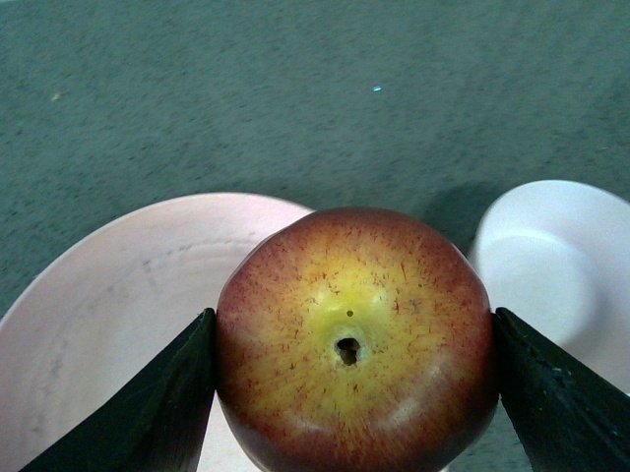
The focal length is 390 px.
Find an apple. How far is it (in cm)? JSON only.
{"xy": [355, 354], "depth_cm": 8.3}
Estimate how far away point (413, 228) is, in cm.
9.5
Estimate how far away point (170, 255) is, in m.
0.23
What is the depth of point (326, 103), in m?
0.30
